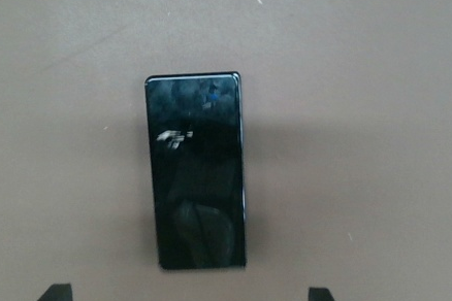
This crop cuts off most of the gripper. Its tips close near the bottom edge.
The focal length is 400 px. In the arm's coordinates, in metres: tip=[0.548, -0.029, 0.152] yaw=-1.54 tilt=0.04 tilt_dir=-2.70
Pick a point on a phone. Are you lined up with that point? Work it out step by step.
Phone: pixel (195, 171)
Where the gripper would land: (201, 198)
Error right in the image ≈ -0.004 m
Error up in the image ≈ 0.021 m
Image right, in the arm's axes = (cos(yaw), sin(yaw)) = (cos(-1.54), sin(-1.54)) = (0.031, -1.000)
Image up, in the arm's axes = (-sin(yaw), cos(yaw)) = (1.000, 0.031)
Move = error right × image right + error up × image up = -0.004 × (0.031, -1.000) + 0.021 × (1.000, 0.031) = (0.021, 0.005) m
Goal = tip + move = (0.548, -0.029) + (0.021, 0.005) = (0.569, -0.024) m
Distance to move = √(0.021² + 0.005²) = 0.022 m
Lined up (within 0.02 m)? 0.022 ≥ 0.02, so no
